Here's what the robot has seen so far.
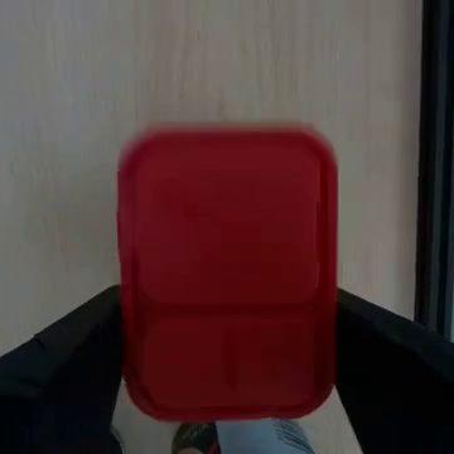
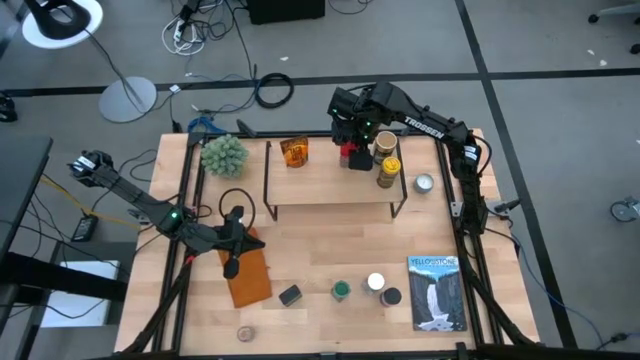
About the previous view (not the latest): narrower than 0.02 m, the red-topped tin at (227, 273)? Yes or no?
No.

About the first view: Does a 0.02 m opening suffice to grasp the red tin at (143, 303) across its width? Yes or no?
No.

